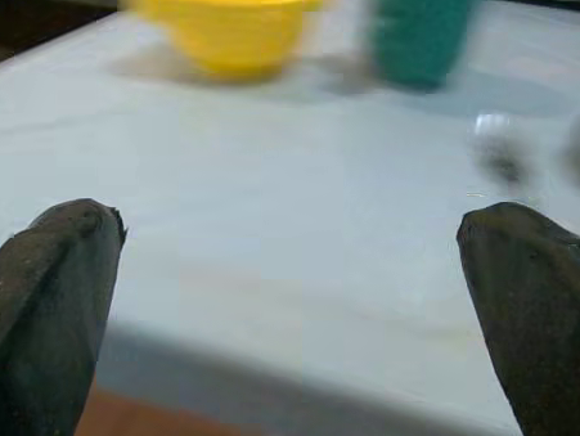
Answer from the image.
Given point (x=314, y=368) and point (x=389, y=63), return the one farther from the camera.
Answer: point (x=389, y=63)
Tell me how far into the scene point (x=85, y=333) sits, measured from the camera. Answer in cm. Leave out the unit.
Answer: 8.0
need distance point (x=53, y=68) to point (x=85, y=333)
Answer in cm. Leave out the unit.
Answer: 30.9
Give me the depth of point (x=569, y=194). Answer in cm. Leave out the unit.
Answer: 24.4
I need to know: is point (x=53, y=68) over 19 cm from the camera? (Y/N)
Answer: Y
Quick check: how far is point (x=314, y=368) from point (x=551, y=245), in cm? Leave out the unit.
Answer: 8.8
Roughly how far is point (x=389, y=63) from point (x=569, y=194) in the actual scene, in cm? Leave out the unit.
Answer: 16.1
